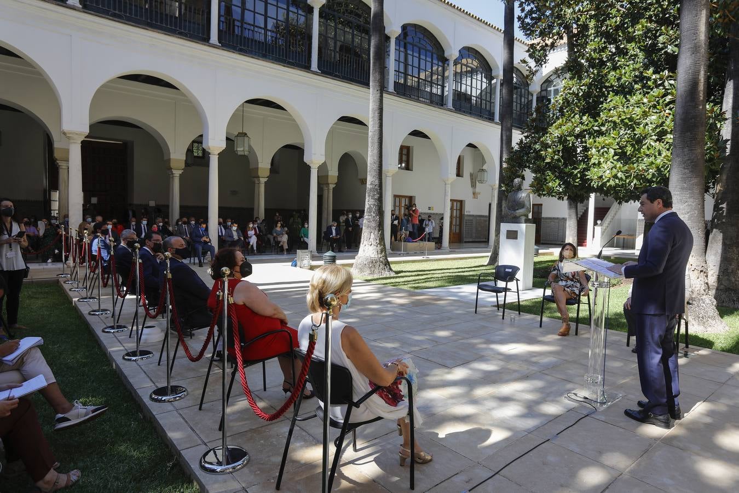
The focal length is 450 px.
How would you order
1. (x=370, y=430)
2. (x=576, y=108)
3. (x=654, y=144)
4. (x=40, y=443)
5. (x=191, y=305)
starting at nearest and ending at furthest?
(x=40, y=443), (x=370, y=430), (x=191, y=305), (x=654, y=144), (x=576, y=108)

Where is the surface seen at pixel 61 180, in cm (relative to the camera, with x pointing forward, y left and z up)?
(1330, 912, 195)

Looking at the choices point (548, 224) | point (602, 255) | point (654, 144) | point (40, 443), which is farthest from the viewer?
point (548, 224)

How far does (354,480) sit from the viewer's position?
2703mm

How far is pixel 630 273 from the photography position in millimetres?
3510

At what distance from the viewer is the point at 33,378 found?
2.72 m

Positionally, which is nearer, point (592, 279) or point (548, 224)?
point (592, 279)

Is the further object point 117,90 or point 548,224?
point 548,224

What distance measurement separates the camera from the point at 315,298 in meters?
2.68

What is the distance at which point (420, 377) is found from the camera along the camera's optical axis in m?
4.40

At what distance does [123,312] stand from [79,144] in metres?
6.56

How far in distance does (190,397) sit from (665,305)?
3.91 metres

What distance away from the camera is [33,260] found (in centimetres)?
1219

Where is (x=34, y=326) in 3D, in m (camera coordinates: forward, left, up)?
(6.13, 4.57, -1.09)

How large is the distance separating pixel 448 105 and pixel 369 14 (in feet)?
17.1

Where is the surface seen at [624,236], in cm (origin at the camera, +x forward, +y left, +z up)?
(2422, -1372, 52)

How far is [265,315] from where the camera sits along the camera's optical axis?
11.6 ft

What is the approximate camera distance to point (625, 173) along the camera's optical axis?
29.8 feet

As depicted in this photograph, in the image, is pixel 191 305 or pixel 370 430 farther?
pixel 191 305

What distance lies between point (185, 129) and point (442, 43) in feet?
38.5

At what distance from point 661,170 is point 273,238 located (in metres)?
12.9

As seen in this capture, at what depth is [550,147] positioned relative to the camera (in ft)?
35.9

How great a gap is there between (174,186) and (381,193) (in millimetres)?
8109
